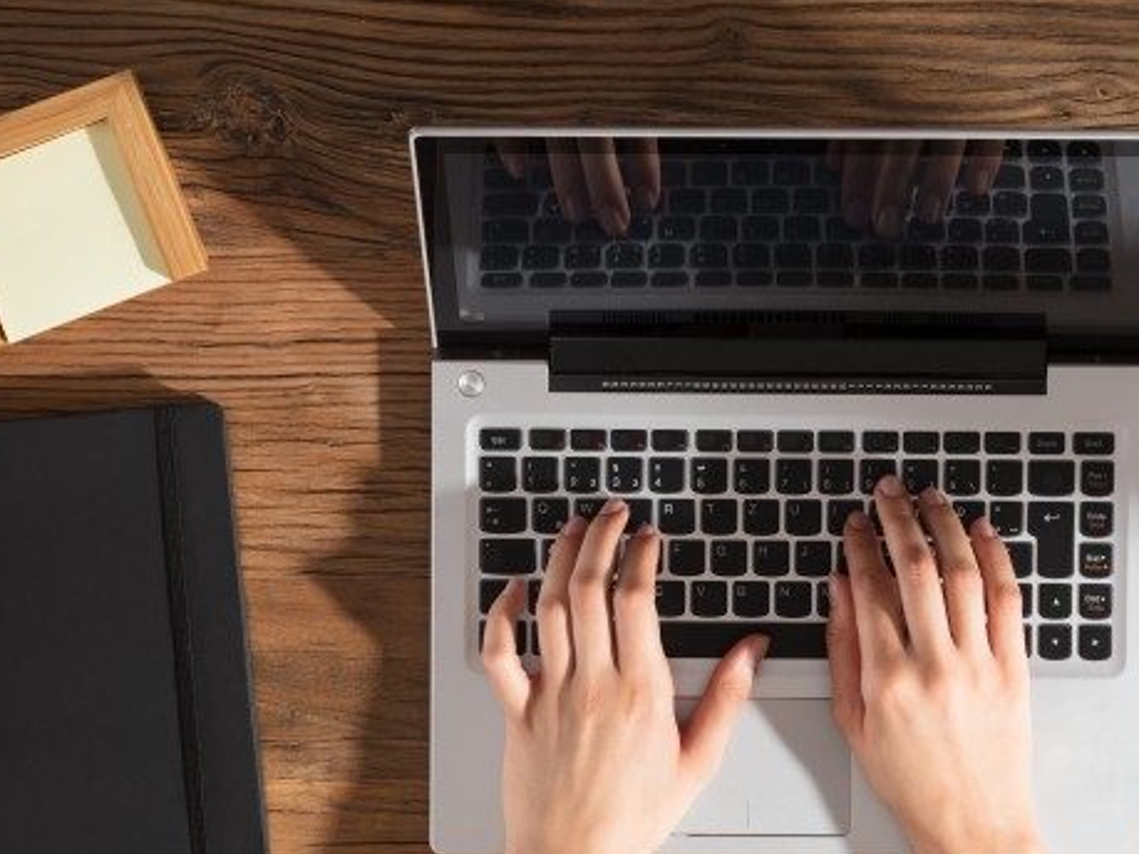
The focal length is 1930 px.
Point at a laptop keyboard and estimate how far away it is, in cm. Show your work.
Pixel: (797, 522)
Edges: (482, 507), (1112, 532)
Apparent size = √((1112 − 482)² + (532 − 507)²) = 630 px
True size ≈ 27.7 cm
Distance from the camera = focal length × true size ÷ apparent size = 1930 × 27.7 ÷ 630 = 84.9 cm
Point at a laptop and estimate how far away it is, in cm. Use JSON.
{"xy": [797, 433], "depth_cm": 84.1}
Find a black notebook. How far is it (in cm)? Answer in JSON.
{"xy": [78, 656], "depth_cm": 84.7}
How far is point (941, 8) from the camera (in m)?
0.87
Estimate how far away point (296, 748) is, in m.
0.86
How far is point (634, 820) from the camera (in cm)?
82.2
